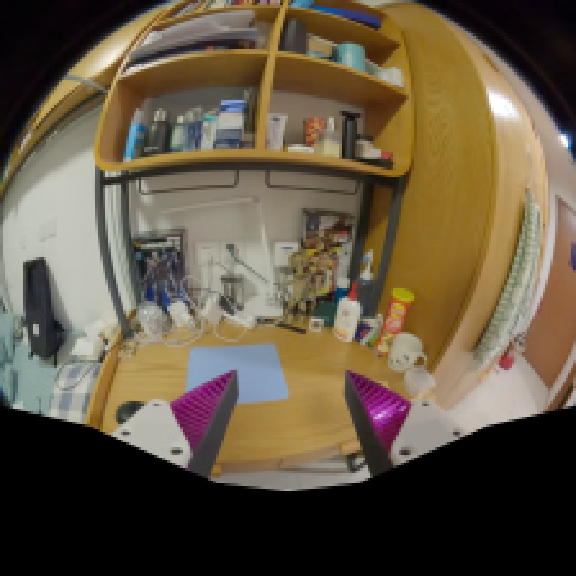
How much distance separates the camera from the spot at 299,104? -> 574 millimetres
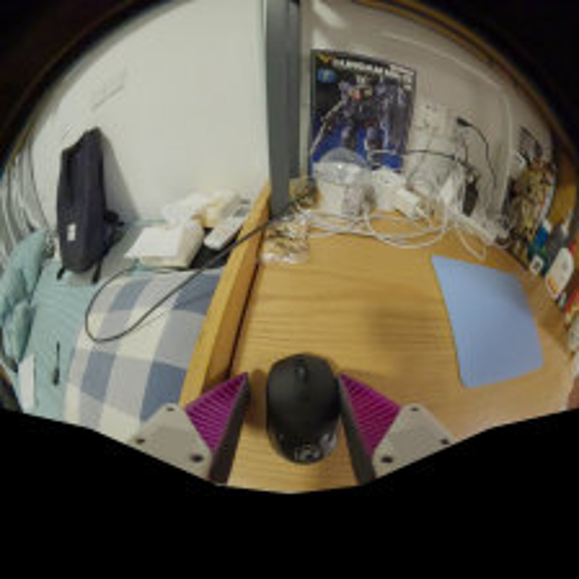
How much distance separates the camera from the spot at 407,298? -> 260 millimetres
